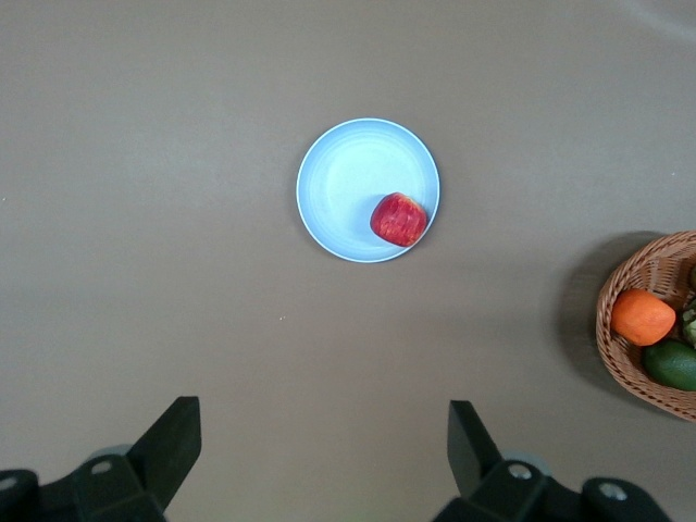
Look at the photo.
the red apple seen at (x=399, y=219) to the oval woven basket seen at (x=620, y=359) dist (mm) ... 378
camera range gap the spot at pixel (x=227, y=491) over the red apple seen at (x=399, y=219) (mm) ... 118
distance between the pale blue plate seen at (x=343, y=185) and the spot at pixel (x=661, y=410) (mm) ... 595
